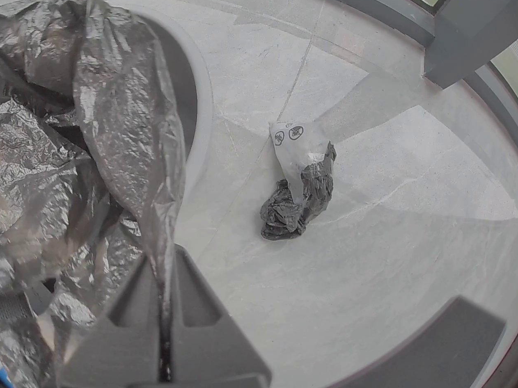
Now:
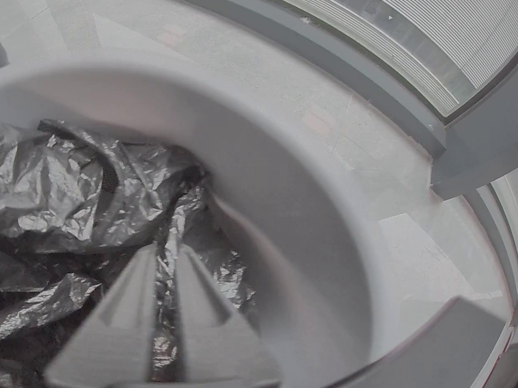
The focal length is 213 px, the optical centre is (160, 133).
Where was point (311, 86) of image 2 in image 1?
[282, 1]
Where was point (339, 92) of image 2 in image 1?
[311, 1]
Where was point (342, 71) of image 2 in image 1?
out of view
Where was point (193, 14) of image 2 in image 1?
out of view
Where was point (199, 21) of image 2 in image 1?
out of view
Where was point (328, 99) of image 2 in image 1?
[300, 8]
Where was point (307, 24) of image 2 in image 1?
out of view
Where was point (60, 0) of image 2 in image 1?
out of view
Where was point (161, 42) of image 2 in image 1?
out of view
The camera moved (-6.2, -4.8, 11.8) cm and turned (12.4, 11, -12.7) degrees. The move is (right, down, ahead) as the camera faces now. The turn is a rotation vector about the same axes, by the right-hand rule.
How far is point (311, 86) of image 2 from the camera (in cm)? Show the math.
Same point in image 1: (282, 1)
Lens distortion: too large to triangulate
Estimated depth ≈ 35.9 cm
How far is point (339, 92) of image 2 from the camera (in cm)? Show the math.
Same point in image 1: (311, 1)
Lens distortion: too large to triangulate
Estimated depth ≈ 34.8 cm
